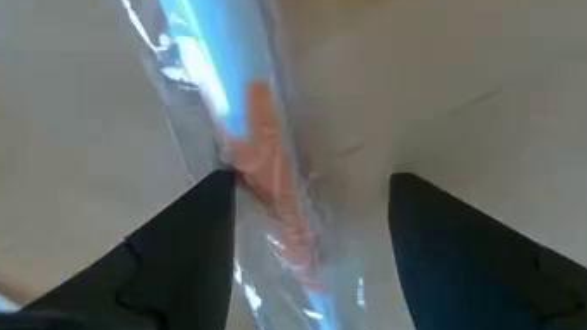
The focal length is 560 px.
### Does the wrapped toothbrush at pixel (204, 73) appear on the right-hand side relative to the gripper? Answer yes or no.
No.

